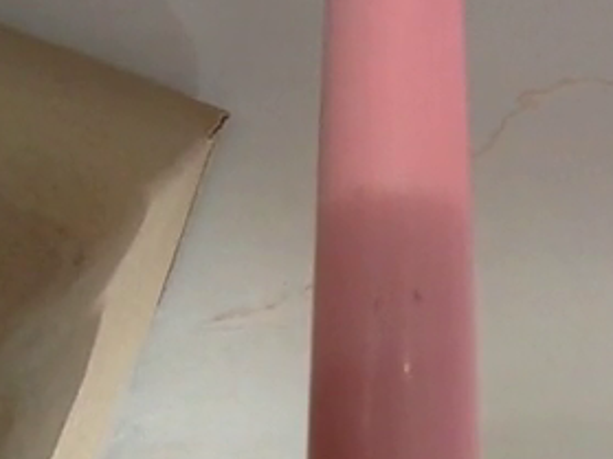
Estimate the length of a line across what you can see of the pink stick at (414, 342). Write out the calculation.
Physical size: about 1.2 cm
Endpoints: (313, 342), (473, 342)
Size in the image = 473 - 313 = 160 px
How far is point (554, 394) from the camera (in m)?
0.204
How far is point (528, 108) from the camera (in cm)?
18.4
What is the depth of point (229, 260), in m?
0.189
